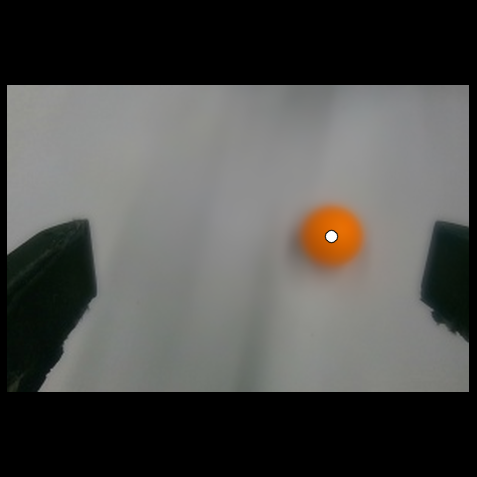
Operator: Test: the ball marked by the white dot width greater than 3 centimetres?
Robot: yep
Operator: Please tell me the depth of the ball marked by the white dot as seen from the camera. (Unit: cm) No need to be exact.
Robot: 21
